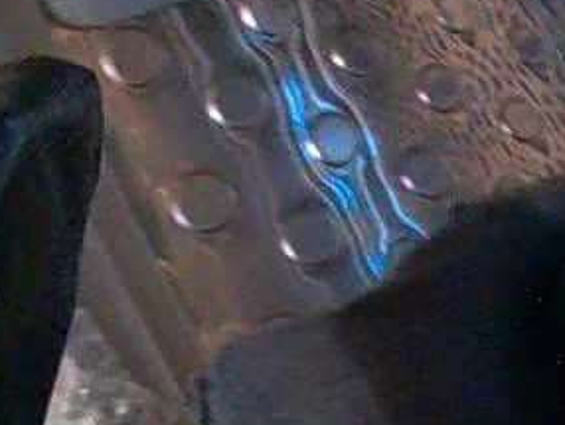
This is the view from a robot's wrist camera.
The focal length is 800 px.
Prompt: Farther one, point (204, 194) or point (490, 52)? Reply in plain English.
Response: Of point (204, 194) and point (490, 52), the one sitting further away is point (490, 52).

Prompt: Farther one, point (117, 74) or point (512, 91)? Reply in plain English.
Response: Of point (117, 74) and point (512, 91), the one sitting further away is point (512, 91).

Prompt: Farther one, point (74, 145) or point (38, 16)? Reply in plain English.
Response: Of point (74, 145) and point (38, 16), the one sitting further away is point (38, 16).

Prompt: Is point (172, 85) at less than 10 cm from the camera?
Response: no

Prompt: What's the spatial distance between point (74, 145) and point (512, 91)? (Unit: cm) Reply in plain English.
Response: The direct distance between point (74, 145) and point (512, 91) works out to 31.5 cm.

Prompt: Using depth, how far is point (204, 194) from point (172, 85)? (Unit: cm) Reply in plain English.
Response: Point (204, 194) and point (172, 85) are 4.0 cm apart.

